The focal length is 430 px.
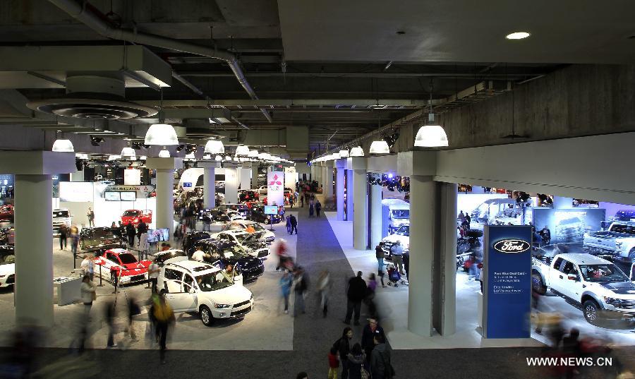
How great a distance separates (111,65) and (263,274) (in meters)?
13.0

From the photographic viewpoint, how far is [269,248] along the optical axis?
2233cm

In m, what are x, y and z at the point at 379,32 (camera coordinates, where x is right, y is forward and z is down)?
(0.47, 3.30, -1.19)

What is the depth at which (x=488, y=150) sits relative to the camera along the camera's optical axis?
26.8 ft

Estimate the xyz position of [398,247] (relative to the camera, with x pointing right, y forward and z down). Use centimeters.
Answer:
(338, 1805, 240)

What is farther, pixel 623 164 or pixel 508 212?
pixel 508 212

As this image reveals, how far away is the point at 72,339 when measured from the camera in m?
10.8

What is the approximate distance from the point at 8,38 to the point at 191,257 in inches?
493

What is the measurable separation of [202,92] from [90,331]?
6905 millimetres

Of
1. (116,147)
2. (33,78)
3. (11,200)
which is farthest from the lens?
(11,200)

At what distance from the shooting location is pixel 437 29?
3.18m

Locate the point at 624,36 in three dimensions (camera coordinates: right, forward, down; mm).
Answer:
(2336, 3312, -1167)

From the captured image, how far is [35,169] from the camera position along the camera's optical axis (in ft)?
37.8

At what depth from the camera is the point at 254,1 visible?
15.0 feet

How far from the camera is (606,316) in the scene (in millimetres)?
11375

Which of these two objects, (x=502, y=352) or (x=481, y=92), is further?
(x=502, y=352)

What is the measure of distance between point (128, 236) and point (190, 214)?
5.23m

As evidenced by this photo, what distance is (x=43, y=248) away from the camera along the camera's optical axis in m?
11.9

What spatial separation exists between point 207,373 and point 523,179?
7.14m

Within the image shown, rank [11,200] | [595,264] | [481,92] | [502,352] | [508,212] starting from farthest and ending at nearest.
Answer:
[11,200], [508,212], [595,264], [502,352], [481,92]

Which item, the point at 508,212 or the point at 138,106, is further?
the point at 508,212

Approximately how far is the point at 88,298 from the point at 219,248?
7419mm

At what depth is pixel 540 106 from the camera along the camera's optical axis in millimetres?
7062
